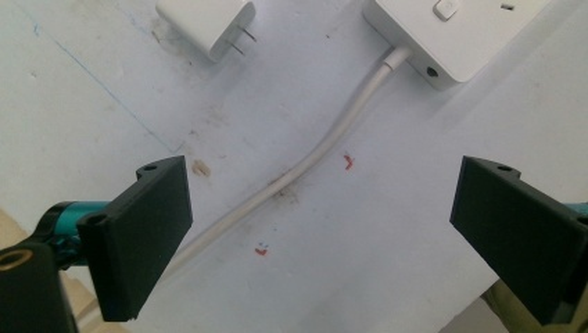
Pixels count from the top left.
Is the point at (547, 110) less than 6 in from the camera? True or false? False.
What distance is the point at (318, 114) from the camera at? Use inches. About 9 in.
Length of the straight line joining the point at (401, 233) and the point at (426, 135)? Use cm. About 8 cm.
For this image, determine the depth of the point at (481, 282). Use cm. About 23 cm.
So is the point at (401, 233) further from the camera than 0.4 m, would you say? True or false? False.
